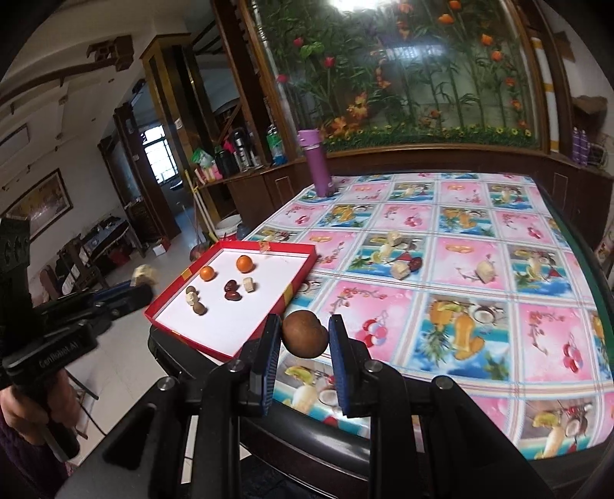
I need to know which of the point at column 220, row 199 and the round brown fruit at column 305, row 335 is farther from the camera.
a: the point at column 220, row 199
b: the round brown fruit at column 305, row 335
a
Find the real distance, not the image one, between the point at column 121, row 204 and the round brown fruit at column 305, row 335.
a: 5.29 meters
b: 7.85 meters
a
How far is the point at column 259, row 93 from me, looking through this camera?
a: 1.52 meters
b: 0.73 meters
a
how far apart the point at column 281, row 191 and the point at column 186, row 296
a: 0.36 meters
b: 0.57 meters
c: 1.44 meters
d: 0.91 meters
c
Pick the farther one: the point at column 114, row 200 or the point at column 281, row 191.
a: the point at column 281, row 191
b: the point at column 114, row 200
b
